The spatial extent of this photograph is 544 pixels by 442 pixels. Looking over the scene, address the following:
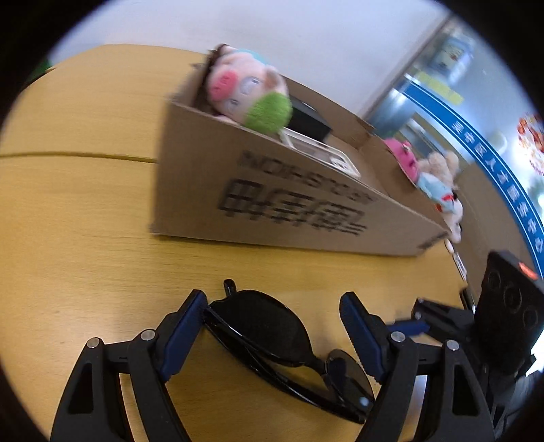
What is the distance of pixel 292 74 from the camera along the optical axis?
28.72 inches

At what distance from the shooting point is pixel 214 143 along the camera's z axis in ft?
0.257

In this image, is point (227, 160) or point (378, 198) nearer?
point (227, 160)

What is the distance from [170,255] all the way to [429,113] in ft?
3.858

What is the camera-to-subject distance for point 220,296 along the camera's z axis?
5.04 inches

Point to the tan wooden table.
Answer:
(75, 211)

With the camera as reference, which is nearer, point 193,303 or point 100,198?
point 193,303

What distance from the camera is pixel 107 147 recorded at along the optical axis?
0.453ft

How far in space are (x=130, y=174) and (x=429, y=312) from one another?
29.8 cm

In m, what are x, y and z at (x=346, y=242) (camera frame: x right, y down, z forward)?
(0.069, 0.006, 0.189)

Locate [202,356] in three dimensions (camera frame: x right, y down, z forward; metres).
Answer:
(-0.040, 0.069, 0.101)

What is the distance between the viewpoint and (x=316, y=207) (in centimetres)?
13.1

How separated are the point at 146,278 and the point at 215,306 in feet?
0.157

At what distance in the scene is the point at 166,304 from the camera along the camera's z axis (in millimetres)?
108

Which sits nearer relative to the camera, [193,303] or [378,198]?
[193,303]

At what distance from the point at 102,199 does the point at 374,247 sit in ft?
0.872

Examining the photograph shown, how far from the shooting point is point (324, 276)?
0.600 ft

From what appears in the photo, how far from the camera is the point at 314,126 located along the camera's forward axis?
0.325 meters

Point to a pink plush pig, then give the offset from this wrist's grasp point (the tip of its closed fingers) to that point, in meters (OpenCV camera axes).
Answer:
(245, 90), offset (-0.032, -0.201, 0.067)
